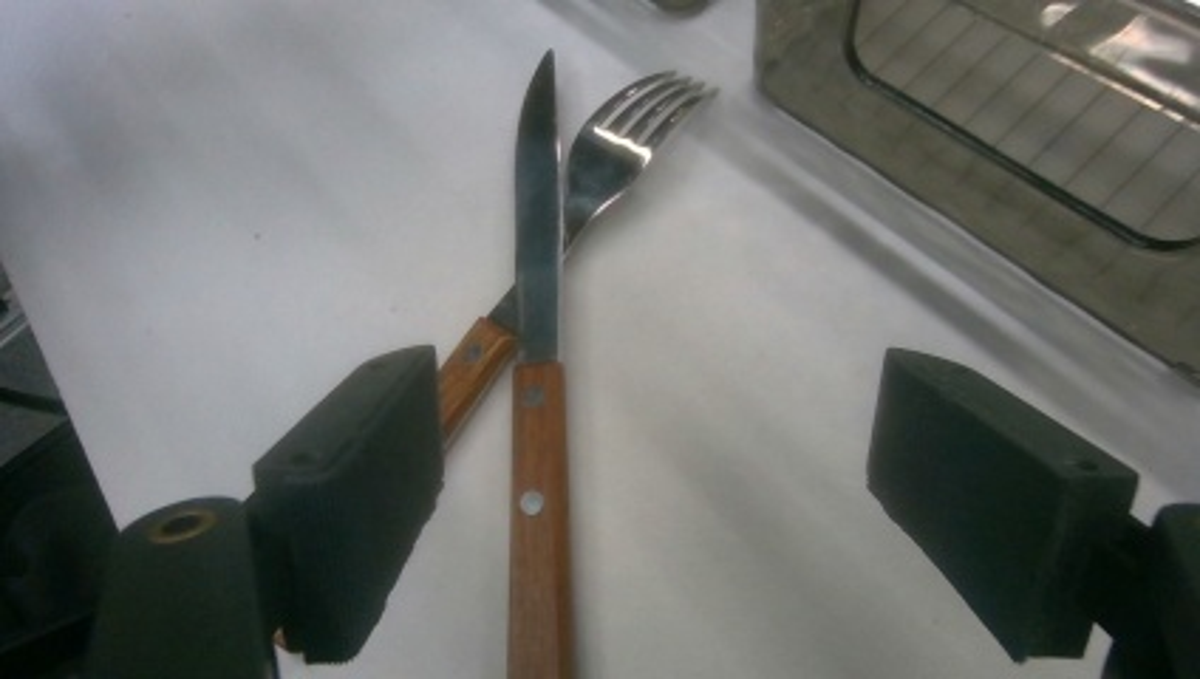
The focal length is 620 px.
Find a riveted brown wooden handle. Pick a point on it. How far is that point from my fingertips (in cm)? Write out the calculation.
Where the fingertips would meet: at (647, 375), depth ≈ 11.2 cm
Riveted brown wooden handle: at (539, 621), depth ≈ 14.2 cm
Forward = object depth - fingertip depth = 14.2 - 11.2 = 3.0 cm
Right of the fingertips ≈ -2.3 cm
Down from the fingertips ≈ 5.9 cm
Distance = √(forward² + right² + down²) = √(3.0² + (-2.3)² + 5.9²) = 7.0 cm
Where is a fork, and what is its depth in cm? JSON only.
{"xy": [632, 125], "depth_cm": 17.9}
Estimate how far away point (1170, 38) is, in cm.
17.4
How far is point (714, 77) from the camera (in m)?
0.20
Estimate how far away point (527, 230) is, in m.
0.18
